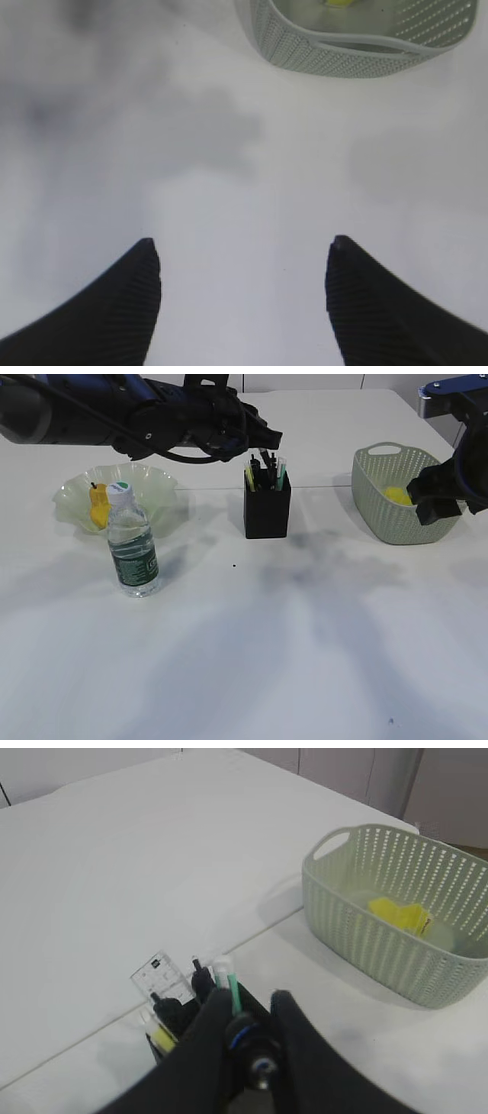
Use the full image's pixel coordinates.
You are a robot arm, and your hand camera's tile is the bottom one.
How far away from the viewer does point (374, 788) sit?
4.881ft

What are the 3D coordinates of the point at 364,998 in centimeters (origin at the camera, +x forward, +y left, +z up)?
(38.6, -12.3, -8.2)

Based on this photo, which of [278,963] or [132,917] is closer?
[278,963]

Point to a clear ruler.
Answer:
[160,977]

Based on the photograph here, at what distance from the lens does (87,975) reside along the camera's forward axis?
16.47 inches

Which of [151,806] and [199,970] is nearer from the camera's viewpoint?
[199,970]

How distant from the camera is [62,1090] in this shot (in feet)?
1.068

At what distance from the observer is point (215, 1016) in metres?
0.099

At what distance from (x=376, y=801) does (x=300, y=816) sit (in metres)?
1.037

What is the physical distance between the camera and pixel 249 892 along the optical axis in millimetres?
518

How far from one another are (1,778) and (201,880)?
478 millimetres

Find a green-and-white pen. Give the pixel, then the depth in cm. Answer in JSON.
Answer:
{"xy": [227, 981], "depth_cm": 26.7}

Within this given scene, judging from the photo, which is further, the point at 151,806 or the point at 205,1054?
the point at 151,806

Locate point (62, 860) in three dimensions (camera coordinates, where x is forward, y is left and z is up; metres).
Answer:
(0.584, 0.281, 0.089)

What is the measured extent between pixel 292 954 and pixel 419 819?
151.3 cm

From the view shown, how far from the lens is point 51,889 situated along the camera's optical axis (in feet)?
1.748

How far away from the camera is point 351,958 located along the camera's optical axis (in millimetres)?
406

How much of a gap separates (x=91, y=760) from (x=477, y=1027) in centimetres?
81.3

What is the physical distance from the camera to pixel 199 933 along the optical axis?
1.512ft
